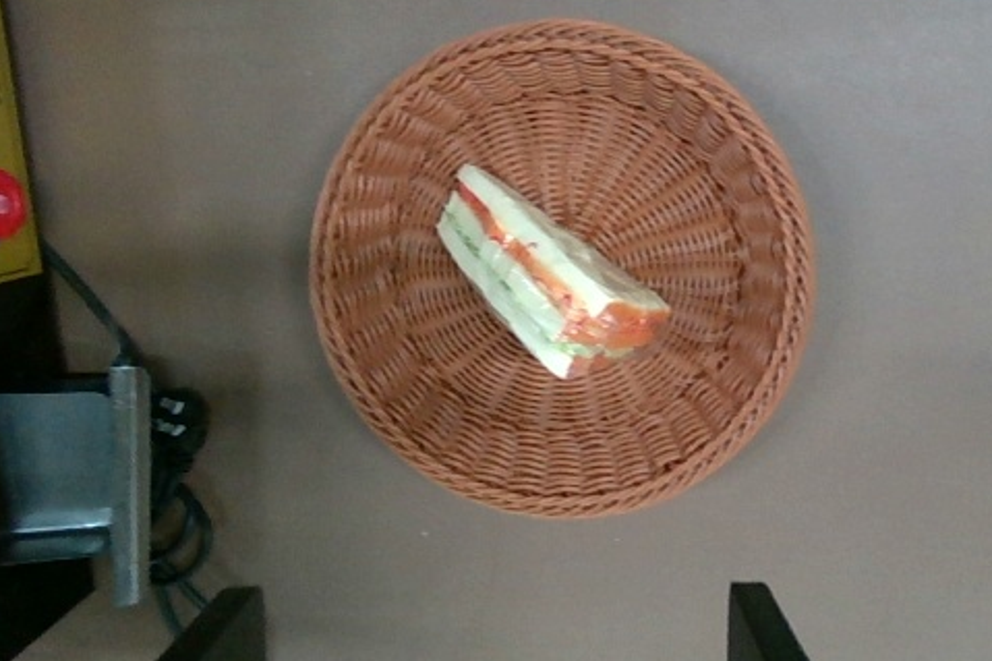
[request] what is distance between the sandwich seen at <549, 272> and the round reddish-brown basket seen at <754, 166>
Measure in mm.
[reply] 133 millimeters
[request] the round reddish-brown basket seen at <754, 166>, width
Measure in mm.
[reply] 291 millimeters
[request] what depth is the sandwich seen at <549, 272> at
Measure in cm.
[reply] 41.3 centimeters
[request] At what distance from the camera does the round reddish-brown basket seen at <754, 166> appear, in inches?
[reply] 17.8 inches
